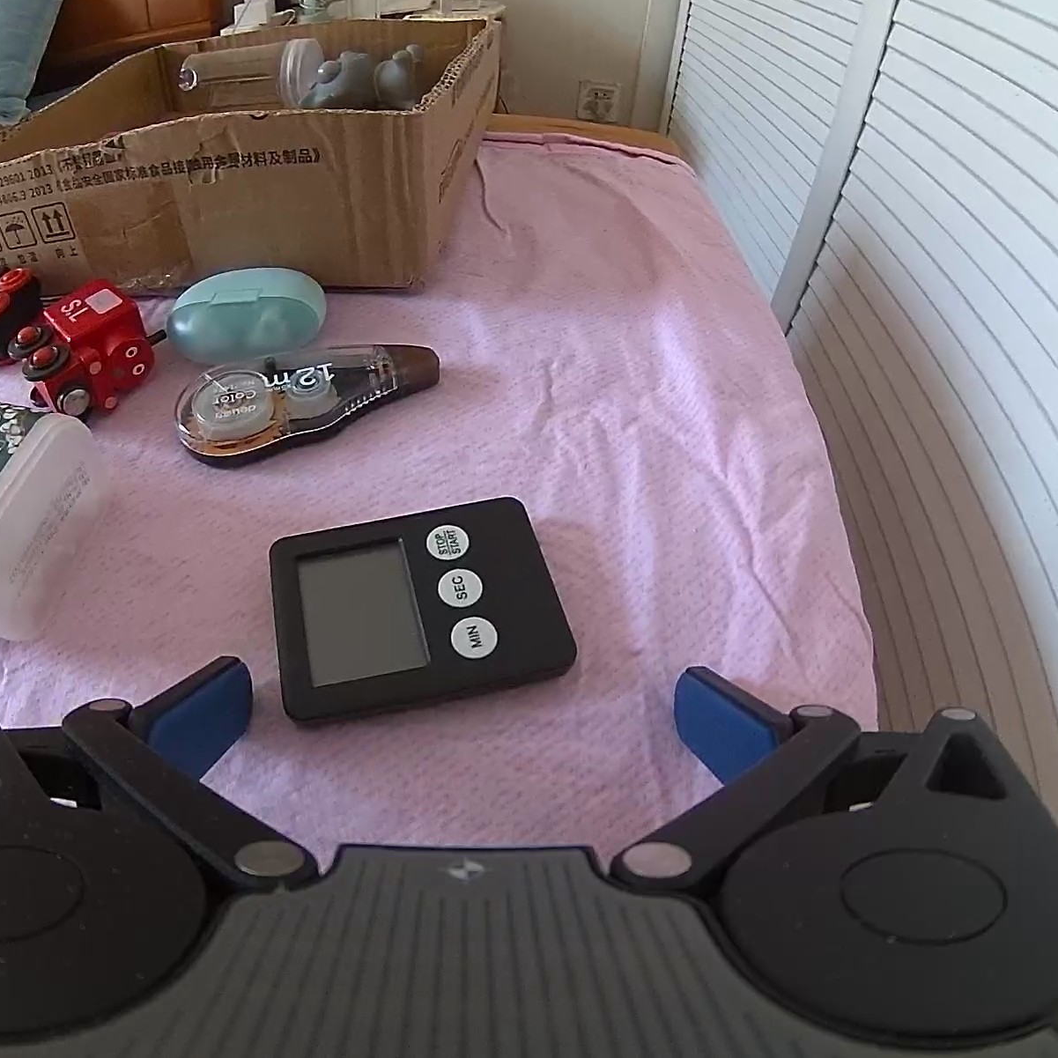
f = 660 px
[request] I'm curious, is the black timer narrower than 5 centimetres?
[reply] no
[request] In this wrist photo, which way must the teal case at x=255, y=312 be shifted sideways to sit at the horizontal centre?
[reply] right
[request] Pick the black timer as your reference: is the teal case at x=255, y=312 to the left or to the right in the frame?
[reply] left
